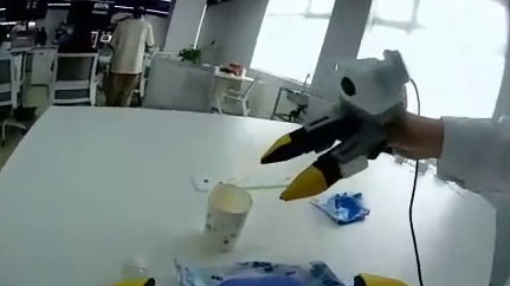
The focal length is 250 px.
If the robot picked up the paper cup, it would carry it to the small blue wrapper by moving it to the right in the frame.
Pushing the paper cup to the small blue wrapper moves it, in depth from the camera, farther
